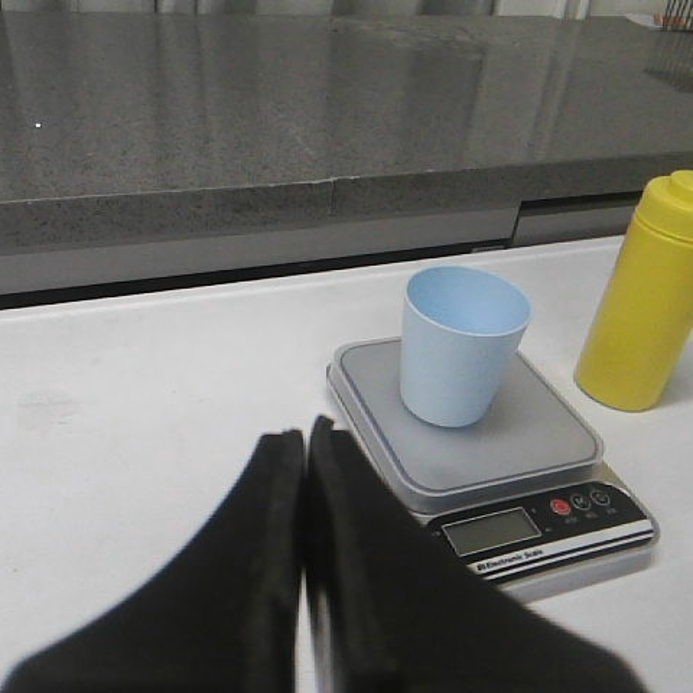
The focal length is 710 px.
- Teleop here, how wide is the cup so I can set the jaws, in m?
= 0.065
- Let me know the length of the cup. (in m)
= 0.100
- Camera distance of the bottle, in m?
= 0.444
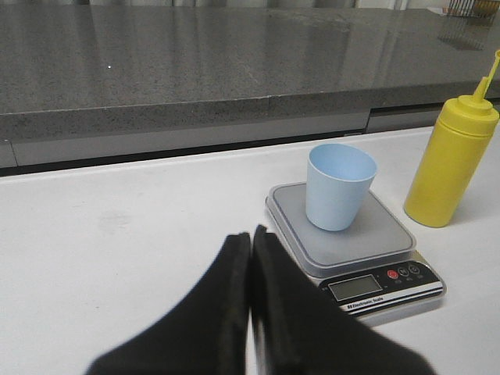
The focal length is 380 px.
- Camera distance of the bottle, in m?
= 0.433
